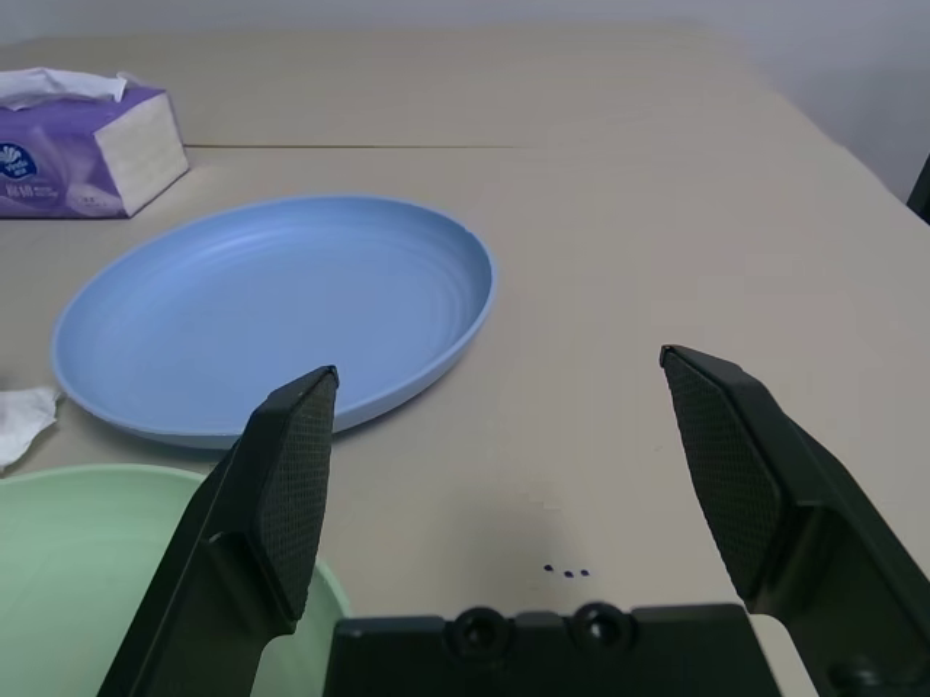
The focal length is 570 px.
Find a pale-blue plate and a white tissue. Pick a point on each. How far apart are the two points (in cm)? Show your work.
Pale-blue plate: at (253, 296), depth ≈ 30.2 cm
White tissue: at (26, 410), depth ≈ 24.4 cm
Gap in the image plane ≈ 9.5 cm
Depth gap = 30.2 - 24.4 = 5.8 cm
Straight-line distance = √(gap in the image plane² + depth gap²) = √(9.5² + 5.8²) = 11.1 cm
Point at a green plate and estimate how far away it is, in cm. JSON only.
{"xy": [85, 530], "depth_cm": 19.7}
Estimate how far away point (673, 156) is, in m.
0.469
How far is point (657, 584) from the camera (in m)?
0.186
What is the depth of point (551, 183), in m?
0.430
